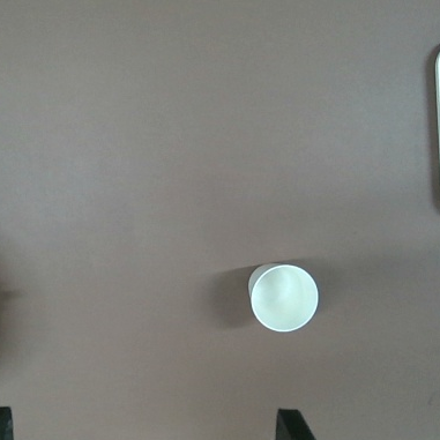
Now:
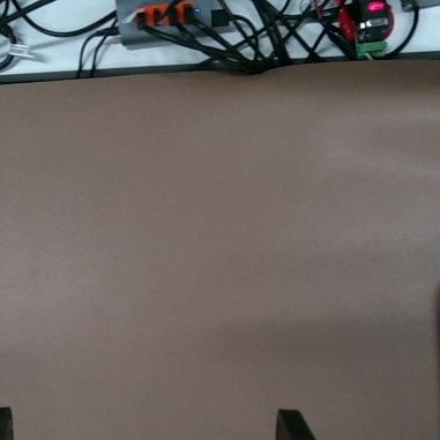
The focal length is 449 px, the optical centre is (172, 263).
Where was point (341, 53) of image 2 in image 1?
out of view
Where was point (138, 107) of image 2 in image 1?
out of view
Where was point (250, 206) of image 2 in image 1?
[268, 3]
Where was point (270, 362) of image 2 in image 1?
[294, 133]
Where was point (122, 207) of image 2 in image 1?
[162, 15]
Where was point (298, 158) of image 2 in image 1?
out of view
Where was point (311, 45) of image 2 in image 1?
out of view
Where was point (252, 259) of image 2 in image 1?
[273, 49]
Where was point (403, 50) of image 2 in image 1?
out of view
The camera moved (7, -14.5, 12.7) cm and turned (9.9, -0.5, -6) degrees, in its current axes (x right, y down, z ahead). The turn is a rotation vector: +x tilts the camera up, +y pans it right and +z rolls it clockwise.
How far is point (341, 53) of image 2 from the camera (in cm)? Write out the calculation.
Same point in image 1: out of view, so can't triangulate
Depth by eye ≈ 45.6 cm
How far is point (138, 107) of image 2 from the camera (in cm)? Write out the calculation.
Same point in image 1: out of view, so can't triangulate
Depth by eye ≈ 45.7 cm
